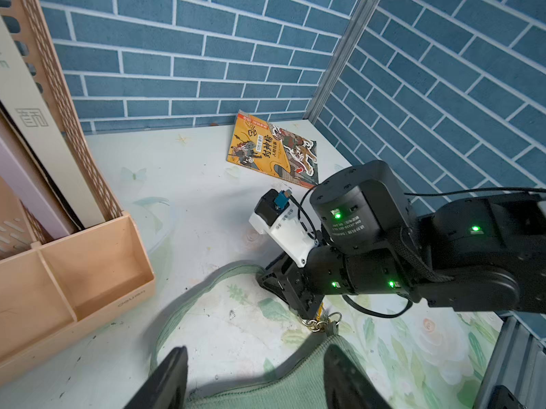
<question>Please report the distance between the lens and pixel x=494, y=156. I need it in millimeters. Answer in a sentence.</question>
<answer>Pixel x=494, y=156 sits about 522 millimeters away.</answer>
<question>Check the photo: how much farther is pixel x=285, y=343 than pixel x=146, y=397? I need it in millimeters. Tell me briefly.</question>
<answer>260 millimeters.</answer>
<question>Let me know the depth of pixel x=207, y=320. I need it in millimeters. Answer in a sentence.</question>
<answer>It's roughly 297 millimeters from the lens.</answer>
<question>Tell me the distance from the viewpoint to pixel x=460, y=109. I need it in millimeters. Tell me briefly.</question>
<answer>About 548 millimeters.</answer>
